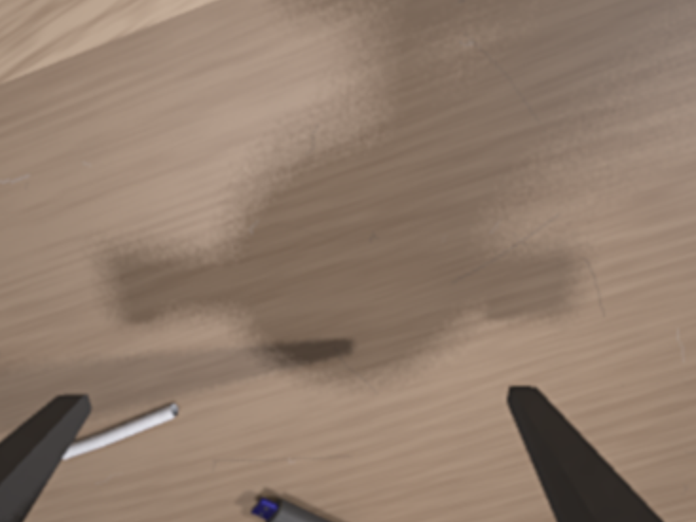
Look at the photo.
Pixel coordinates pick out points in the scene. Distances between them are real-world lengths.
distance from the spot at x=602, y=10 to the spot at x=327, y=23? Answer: The distance is about 6.6 centimetres.
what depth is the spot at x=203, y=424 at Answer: It's roughly 14.9 centimetres from the lens.
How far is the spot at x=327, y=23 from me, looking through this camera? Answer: It's roughly 10.2 centimetres from the lens.
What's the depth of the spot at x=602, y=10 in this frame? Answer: About 10.1 centimetres.
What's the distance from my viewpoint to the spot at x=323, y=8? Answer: 10.0 centimetres, roughly.
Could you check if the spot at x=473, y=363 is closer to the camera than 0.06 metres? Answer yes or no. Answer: No
